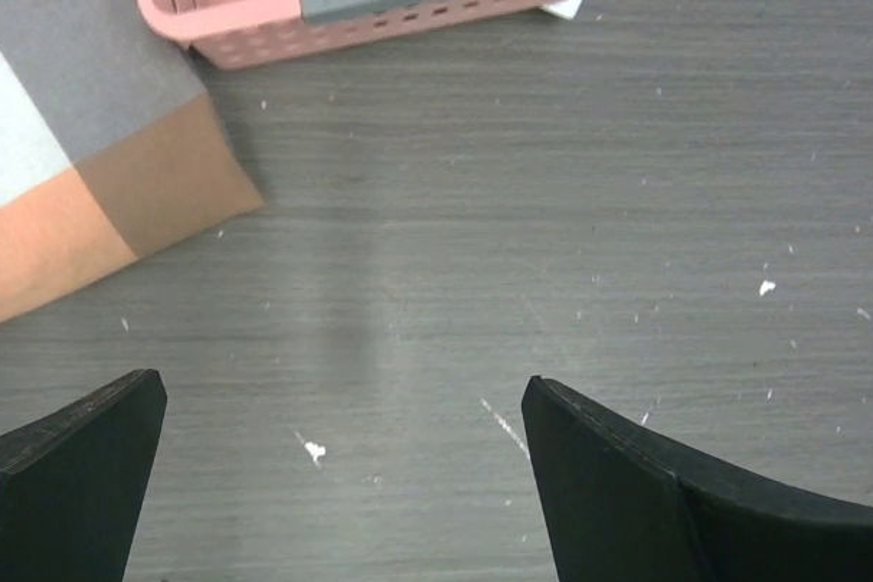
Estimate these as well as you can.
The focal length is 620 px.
> Which way is the basket at 241,9 from the fingertips, left or right, and how far?
Left 4.1cm
> Does the TCP fall short of the basket at 241,9 after 37cm along its heading?
No
